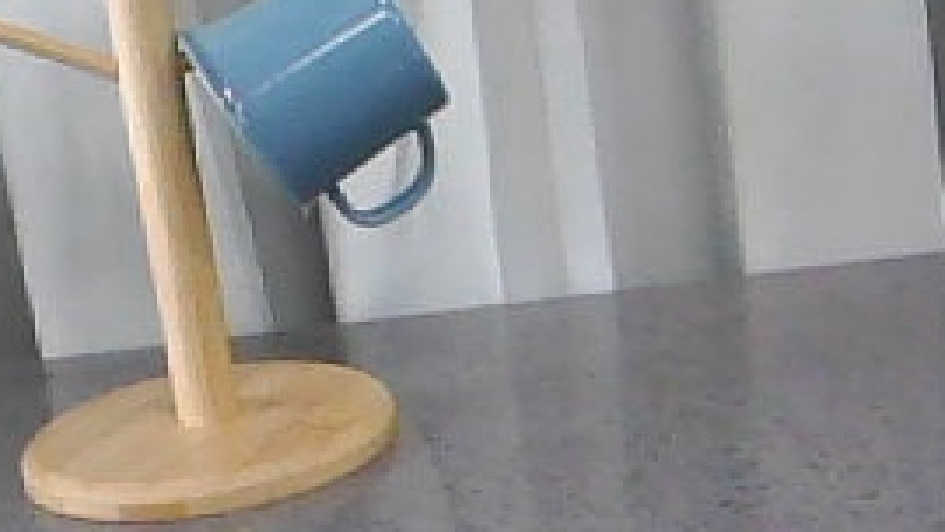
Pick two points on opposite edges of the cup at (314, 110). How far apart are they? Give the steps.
Physical span ≈ 6.8 cm
Edges: (249, 153), (419, 42)
Span in pixels = sqrt((419 - 249)^2 + (153 - 42)^2) = 203 px
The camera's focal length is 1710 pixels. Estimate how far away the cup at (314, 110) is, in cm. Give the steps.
Distance from the camera = focal length * physical span / span in pixels = 1710 * 6.8 / 203 = 57.3 cm
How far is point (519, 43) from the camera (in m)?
0.733
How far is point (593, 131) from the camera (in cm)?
75.2
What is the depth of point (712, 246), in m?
0.788
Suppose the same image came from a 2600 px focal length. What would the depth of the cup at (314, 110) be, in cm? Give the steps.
Distance from the camera = focal length * physical span / span in pixels = 2600 * 6.8 / 203 = 87.1 cm
